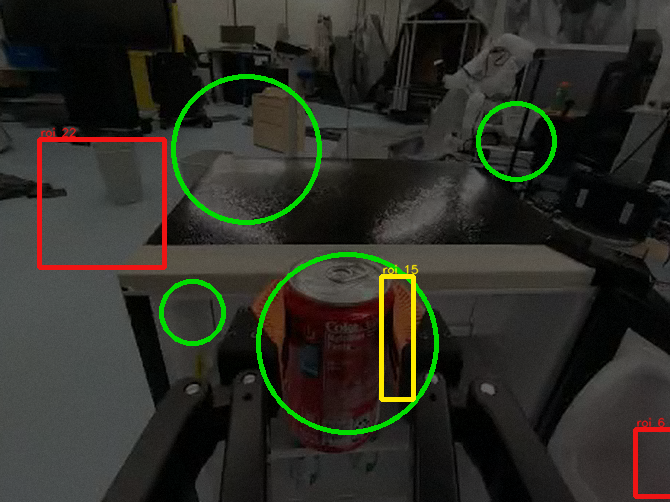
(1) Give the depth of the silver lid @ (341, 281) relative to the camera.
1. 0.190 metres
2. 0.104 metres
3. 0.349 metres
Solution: 1.
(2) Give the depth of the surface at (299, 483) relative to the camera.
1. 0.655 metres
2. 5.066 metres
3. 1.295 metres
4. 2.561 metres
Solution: 1.
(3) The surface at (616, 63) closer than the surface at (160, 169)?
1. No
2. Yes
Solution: 2.
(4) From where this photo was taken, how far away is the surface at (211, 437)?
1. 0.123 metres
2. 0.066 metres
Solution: 1.
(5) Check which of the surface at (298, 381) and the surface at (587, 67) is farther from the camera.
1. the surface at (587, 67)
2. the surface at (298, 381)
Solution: 1.
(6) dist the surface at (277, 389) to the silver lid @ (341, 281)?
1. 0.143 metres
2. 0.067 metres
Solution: 2.
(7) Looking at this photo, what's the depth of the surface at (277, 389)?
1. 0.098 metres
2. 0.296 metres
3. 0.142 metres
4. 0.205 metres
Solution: 3.
